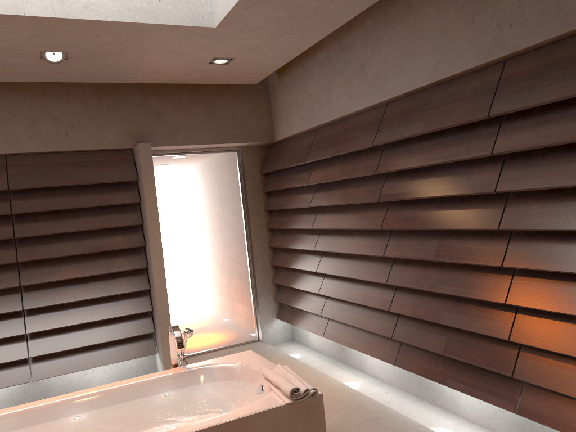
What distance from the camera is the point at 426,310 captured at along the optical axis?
3.11 m

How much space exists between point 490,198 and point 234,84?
2905 millimetres

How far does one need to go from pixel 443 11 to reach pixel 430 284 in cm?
158

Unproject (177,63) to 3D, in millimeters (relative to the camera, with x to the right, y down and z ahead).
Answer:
(-825, -1135, 3721)

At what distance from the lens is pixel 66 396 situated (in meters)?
2.59

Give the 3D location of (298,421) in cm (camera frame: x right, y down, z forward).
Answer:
(5, 92, 224)

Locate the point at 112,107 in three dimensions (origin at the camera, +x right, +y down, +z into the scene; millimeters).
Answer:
(-1506, -936, 4289)

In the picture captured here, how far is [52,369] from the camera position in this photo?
4.00 metres

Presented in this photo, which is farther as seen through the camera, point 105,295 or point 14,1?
point 105,295

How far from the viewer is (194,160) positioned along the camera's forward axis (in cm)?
488

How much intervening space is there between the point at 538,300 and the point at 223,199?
326 centimetres

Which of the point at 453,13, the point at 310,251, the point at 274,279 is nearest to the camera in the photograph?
the point at 453,13

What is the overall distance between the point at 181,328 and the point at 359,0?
334cm

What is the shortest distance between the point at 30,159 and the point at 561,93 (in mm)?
3786

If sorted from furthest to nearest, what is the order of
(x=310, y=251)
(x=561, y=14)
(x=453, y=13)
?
(x=310, y=251) > (x=453, y=13) > (x=561, y=14)

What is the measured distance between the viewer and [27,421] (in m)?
2.47

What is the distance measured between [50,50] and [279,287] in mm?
3053

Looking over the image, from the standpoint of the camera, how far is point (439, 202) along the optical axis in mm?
2985

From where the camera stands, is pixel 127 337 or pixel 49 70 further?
pixel 127 337

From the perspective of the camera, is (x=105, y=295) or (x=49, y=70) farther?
(x=105, y=295)

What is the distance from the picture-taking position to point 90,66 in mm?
3560

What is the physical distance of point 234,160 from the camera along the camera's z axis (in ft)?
16.6

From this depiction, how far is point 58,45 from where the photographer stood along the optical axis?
121 inches
